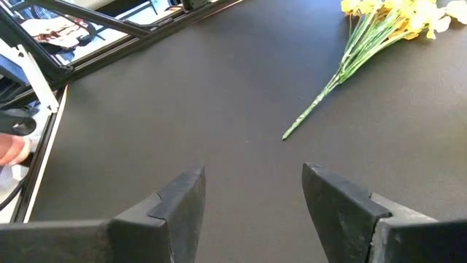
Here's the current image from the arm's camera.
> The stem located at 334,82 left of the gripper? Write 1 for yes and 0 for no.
0
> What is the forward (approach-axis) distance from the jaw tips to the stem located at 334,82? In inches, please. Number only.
7.3
